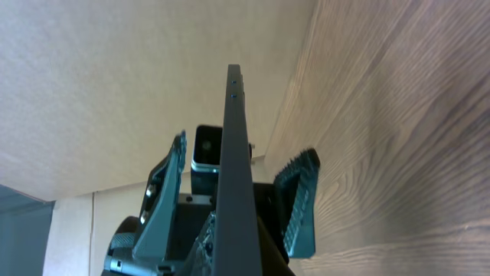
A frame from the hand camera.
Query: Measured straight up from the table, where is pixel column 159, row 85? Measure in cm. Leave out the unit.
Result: 29.0
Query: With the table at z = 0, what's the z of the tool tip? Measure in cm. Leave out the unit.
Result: 24.6
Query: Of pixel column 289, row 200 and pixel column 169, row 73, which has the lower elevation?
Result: pixel column 289, row 200
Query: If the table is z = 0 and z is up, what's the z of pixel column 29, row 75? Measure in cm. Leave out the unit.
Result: 48.4
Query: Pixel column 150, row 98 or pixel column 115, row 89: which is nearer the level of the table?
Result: pixel column 150, row 98
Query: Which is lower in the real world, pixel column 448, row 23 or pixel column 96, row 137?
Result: pixel column 448, row 23
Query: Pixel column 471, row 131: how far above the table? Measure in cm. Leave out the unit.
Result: 0.0
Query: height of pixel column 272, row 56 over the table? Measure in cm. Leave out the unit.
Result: 5.8
